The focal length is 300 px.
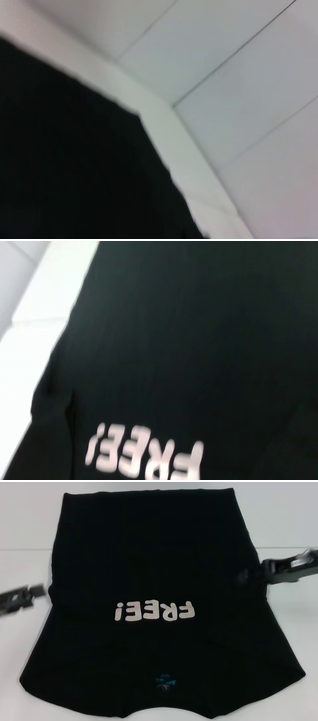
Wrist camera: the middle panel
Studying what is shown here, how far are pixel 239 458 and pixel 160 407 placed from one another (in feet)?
0.39

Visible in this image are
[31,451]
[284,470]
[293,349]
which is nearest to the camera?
[284,470]

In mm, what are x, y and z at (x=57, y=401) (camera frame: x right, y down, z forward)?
(-165, 64, 481)

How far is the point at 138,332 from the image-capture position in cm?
45.8

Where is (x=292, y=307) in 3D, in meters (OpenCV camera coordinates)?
(0.146, -0.060, 0.338)

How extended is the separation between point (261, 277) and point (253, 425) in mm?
190

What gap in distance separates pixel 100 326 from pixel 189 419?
0.26 m

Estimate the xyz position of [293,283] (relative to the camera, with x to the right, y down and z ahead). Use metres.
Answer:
(0.152, -0.091, 0.352)

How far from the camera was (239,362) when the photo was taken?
0.34 m

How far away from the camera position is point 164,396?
1.241ft

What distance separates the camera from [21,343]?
0.65 meters

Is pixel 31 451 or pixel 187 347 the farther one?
pixel 31 451

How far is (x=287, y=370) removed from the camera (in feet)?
1.01

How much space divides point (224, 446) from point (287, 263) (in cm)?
23.1

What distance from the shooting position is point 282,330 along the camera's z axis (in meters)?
0.33

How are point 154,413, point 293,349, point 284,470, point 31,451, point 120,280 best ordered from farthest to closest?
1. point 120,280
2. point 31,451
3. point 154,413
4. point 293,349
5. point 284,470

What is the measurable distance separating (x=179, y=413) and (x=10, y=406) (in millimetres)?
364

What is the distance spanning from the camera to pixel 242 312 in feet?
1.22

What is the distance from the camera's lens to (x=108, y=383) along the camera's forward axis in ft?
1.46

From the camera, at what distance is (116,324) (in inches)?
19.61

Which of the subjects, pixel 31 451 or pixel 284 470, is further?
pixel 31 451

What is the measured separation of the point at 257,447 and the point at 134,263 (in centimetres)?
39.4
